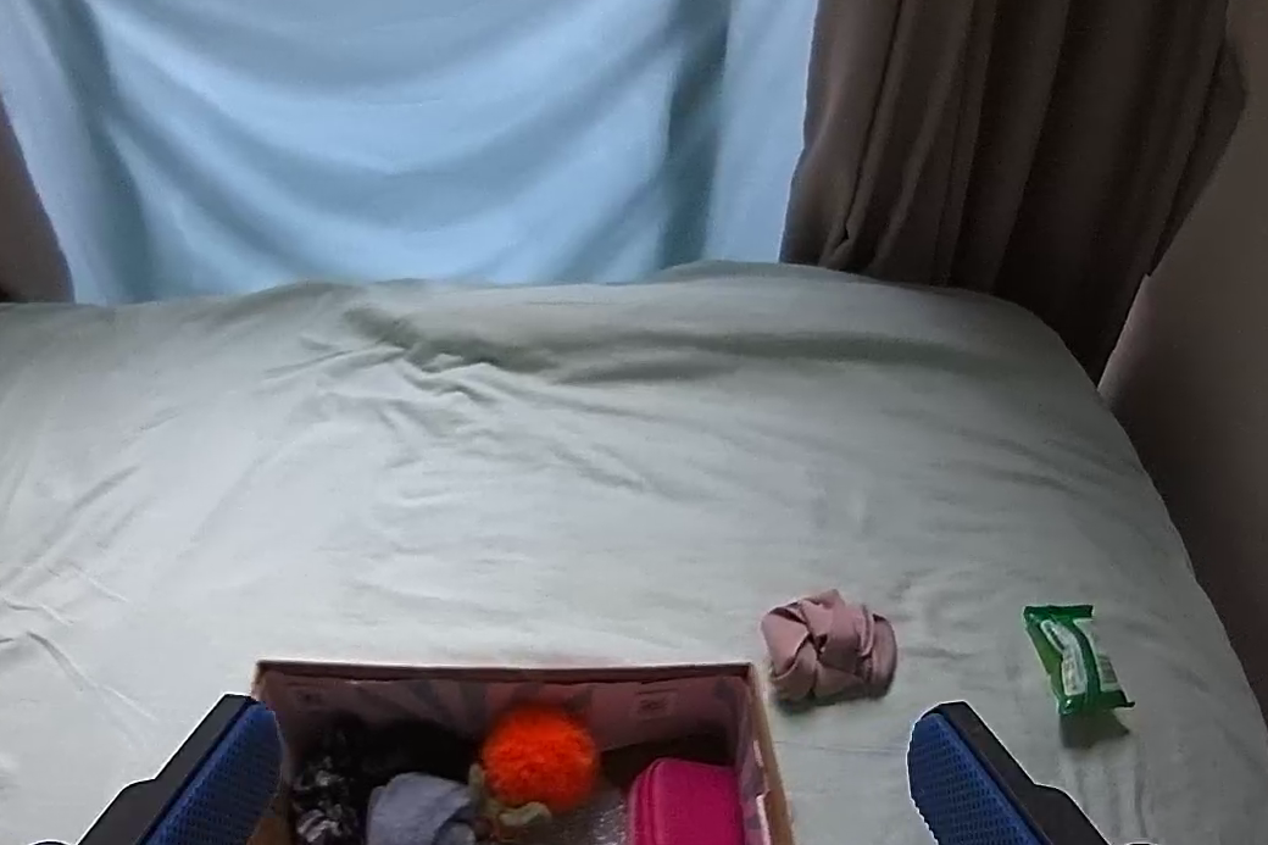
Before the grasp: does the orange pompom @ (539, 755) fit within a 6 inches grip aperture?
Yes.
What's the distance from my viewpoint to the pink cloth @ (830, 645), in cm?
That's 51.4 centimeters.
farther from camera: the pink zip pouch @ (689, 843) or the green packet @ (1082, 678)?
The green packet is more distant.
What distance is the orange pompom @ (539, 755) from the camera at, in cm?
It's roughly 41.8 centimeters from the lens.
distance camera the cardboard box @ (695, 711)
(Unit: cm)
It's 47.1 centimeters away.
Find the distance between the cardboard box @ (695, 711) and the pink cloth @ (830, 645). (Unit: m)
Roughly 0.117 meters.
